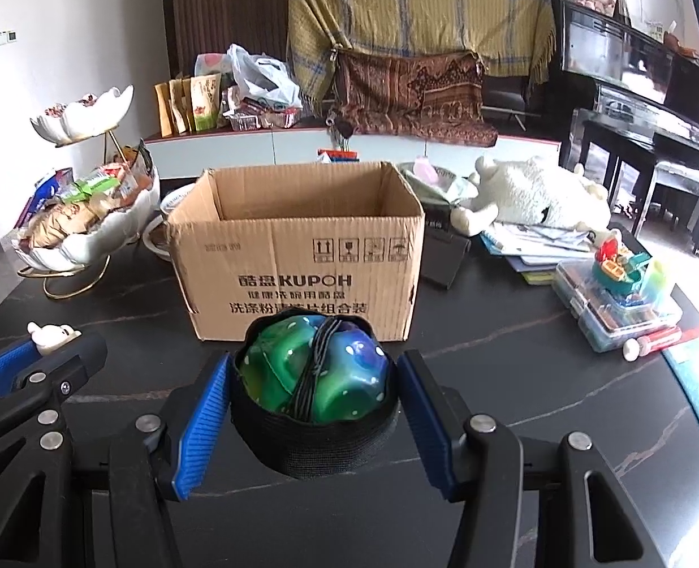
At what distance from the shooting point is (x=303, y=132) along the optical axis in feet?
4.348

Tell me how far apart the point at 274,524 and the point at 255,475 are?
4.7cm

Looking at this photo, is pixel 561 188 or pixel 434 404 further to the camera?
pixel 561 188

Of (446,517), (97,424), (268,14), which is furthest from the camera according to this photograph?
(268,14)

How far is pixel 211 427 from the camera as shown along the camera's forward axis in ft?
0.304

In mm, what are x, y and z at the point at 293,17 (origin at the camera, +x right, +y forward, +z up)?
(-216, 1178, 1159)

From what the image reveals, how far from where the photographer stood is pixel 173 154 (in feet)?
4.517

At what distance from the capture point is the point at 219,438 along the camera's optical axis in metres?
0.275

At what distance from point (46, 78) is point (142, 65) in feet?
4.353

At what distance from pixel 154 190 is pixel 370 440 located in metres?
0.495

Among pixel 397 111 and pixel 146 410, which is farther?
pixel 397 111

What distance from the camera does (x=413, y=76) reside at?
53.04 inches

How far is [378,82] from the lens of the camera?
54.16 inches

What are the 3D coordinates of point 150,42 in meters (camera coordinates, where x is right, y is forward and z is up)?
(-1.991, 2.472, 2.469)

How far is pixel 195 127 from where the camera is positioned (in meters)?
1.391

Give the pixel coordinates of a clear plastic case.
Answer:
(614, 301)

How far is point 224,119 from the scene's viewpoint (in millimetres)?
1374

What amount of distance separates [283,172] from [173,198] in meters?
0.263
